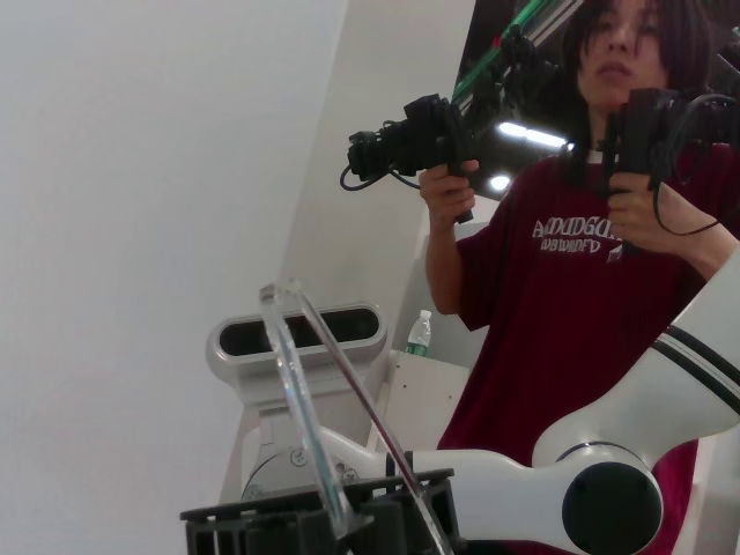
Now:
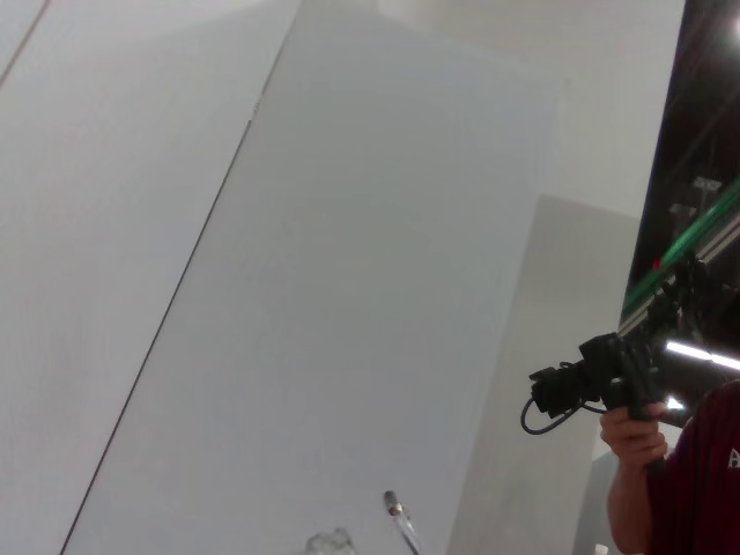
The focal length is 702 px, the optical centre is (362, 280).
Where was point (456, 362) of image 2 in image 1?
[271, 147]
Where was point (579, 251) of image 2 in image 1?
[416, 26]
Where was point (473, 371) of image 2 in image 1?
[289, 157]
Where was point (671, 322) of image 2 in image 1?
[493, 103]
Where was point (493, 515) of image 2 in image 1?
[327, 291]
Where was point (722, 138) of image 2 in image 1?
out of view
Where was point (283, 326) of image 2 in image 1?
[71, 108]
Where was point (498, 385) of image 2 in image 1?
[333, 169]
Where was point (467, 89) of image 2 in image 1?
out of view
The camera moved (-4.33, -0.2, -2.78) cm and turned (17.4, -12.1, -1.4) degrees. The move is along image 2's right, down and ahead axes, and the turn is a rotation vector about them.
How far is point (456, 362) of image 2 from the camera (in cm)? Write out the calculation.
Same point in image 1: (271, 147)
Lens distortion: small
With the camera's turn undone = (271, 147) rotated by (-17.4, 12.1, 1.4) degrees = (422, 363)
Parallax in x = 422 − 456 = -34 px
Pixels from centre = 422 − 362 = 60 px
Depth = (focal length × move right − pixels from centre × move ahead) / parallax = (702 × (-4.33) − 60 × (-2.78)) / (-34) = (-3039.66 − (-166.8)) / (-34) = -2872.86 / (-34) = 84.5 cm
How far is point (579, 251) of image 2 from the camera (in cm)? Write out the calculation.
Same point in image 1: (416, 26)
Lens distortion: small
With the camera's turn undone = (416, 26) rotated by (-17.4, 12.1, 1.4) degrees = (567, 248)
Parallax in x = 567 − 579 = -12 px
Pixels from centre = 567 − 362 = 205 px
Depth = (focal length × move right − pixels from centre × move ahead) / parallax = (702 × (-4.33) − 205 × (-2.78)) / (-12) = (-3039.66 − (-569.9)) / (-12) = -2469.76 / (-12) = 205.8 cm
